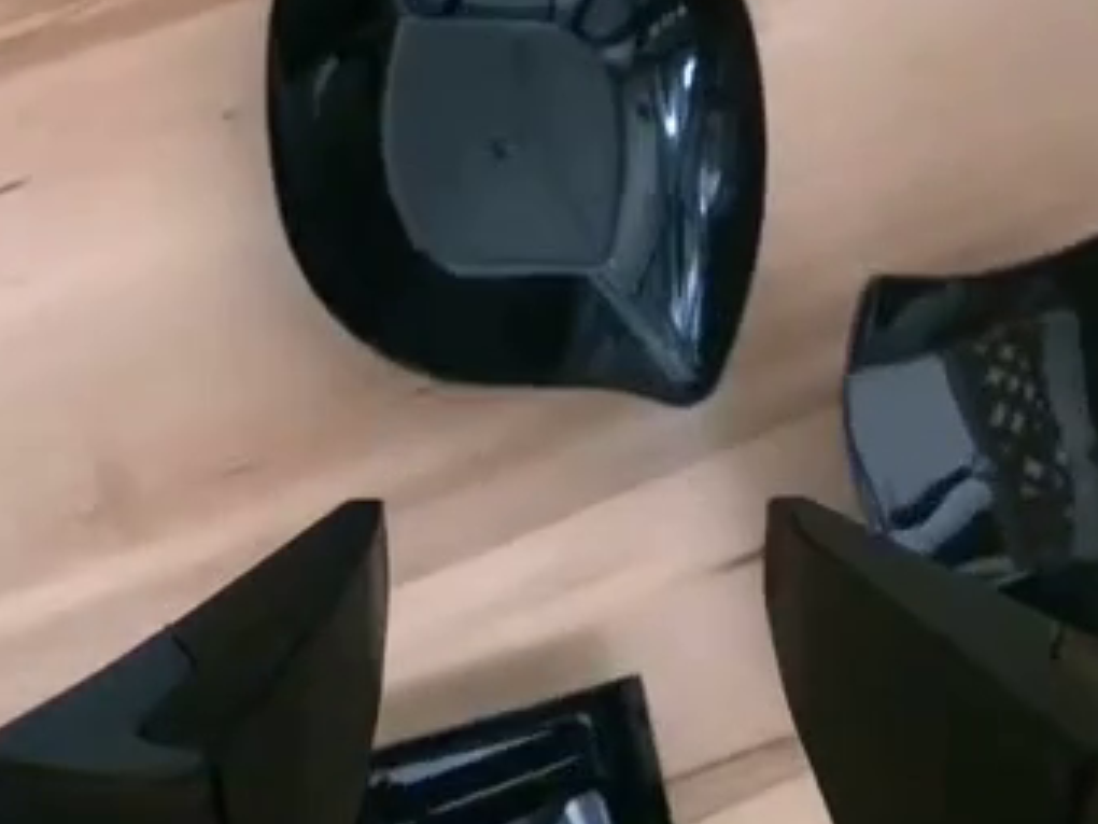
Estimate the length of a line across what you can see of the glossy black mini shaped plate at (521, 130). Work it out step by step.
True size ≈ 8.2 cm
Edges: (268, 83), (763, 154)
Apparent size = √((763 − 268)² + (154 − 83)²) = 500 px
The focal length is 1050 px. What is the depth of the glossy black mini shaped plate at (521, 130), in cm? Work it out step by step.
Depth = focal length × true size ÷ apparent size = 1050 × 8.2 ÷ 500 = 17.2 cm
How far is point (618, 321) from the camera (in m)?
0.18
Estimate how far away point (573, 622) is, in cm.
19.9
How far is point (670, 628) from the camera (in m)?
0.20
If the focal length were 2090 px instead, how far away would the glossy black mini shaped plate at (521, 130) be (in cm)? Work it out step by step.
Depth = focal length × true size ÷ apparent size = 2090 × 8.2 ÷ 500 = 34.3 cm
